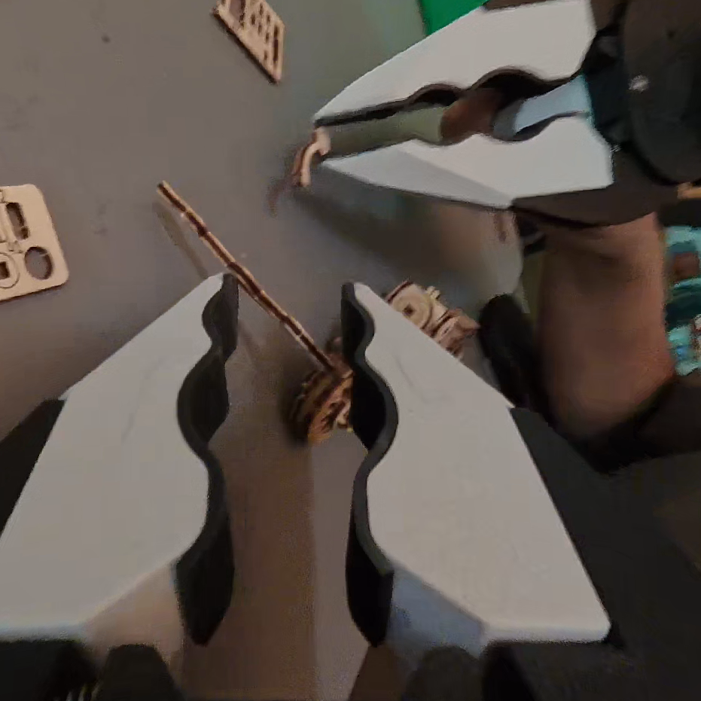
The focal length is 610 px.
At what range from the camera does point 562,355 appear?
1.346ft

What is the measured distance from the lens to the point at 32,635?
0.06m

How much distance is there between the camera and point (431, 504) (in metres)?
0.08

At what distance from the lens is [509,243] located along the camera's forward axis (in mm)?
598

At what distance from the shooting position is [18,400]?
117mm

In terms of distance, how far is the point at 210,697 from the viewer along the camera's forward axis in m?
0.15

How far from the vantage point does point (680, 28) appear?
0.730ft
